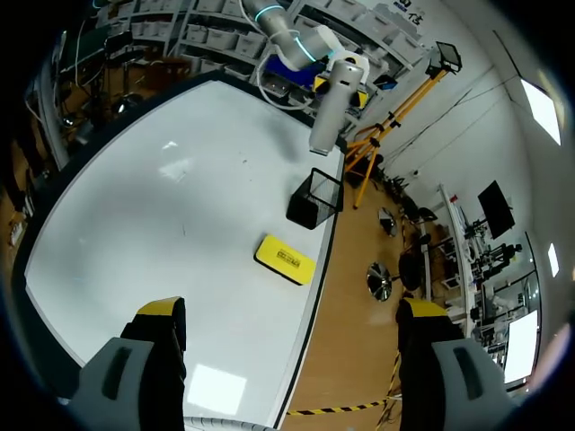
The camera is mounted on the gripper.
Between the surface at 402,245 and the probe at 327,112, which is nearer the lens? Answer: The probe at 327,112
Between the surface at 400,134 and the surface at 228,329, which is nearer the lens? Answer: The surface at 228,329
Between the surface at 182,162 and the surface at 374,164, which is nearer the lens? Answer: The surface at 182,162
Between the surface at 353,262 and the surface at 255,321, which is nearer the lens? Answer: The surface at 255,321
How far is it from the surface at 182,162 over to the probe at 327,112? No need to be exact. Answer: 305 millimeters
